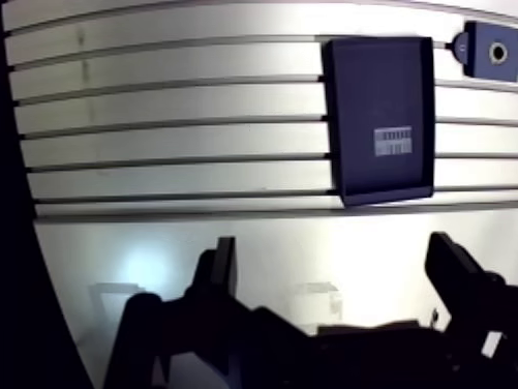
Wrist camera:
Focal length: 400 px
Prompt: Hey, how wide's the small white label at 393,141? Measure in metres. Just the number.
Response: 0.035

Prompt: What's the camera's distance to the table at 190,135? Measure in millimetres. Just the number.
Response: 491

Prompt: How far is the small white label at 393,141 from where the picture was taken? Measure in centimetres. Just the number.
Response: 49.0

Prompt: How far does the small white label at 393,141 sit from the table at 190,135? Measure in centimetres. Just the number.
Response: 25.9

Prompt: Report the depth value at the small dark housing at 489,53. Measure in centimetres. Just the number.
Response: 42.4

